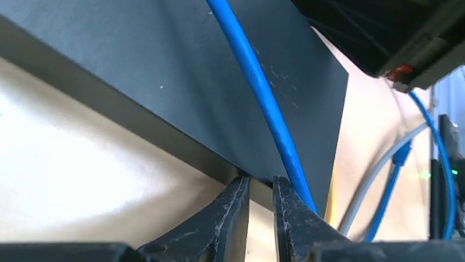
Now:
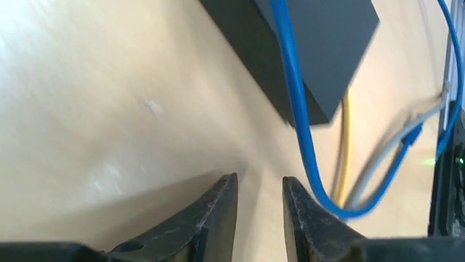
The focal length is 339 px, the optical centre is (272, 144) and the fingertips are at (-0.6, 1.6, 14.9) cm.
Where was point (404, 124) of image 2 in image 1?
[394, 141]
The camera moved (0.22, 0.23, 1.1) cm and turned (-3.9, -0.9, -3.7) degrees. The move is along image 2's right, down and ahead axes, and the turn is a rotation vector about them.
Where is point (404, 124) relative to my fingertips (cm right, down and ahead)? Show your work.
Match in image 1: (394, 141)
Lens distortion: small
Corrected for the turn = (394, 141) rotated by (3.9, 0.9, 3.7) degrees = (401, 126)
Shift in x = 401 - 404 = -3 px, too small to triangulate
Depth by eye: about 32.9 cm
Right of the camera = (x - centre x) * depth / focal length = (404 - 272) * 32.9 / 339 = 12.8 cm
Down from the camera = (y - centre y) * depth / focal length = (124 - 144) * 32.9 / 339 = -1.9 cm
From the fingertips = (right, down, depth) - fingertips = (12.8, -1.9, 32.9) - (-0.6, 1.6, 14.9) = (13.4, -3.5, 18.0) cm
Between the fingers? no
